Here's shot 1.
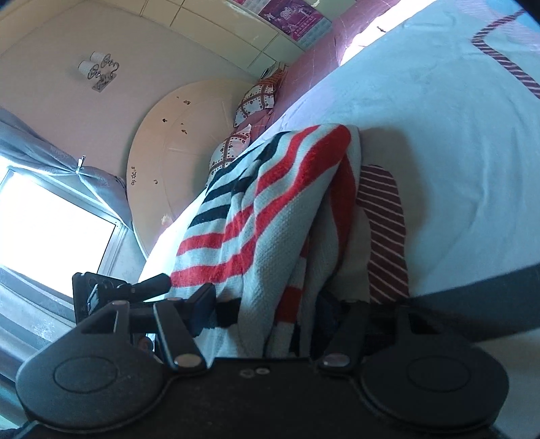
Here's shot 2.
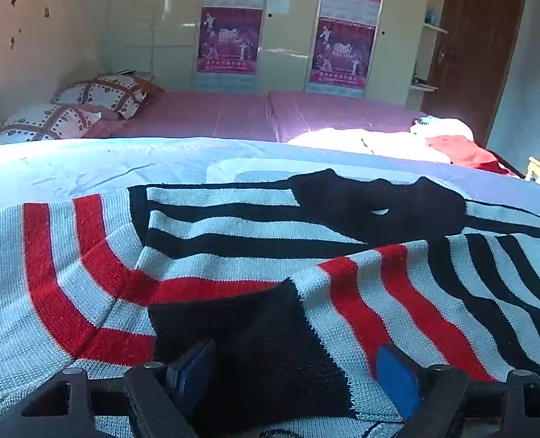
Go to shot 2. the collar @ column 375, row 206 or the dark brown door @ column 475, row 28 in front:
collar
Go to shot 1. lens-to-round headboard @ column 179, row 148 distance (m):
1.5
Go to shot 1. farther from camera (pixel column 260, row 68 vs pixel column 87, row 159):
pixel column 260, row 68
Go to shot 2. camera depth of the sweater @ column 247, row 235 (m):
0.2
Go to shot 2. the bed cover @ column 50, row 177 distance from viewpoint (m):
0.3
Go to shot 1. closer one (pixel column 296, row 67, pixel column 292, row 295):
pixel column 292, row 295
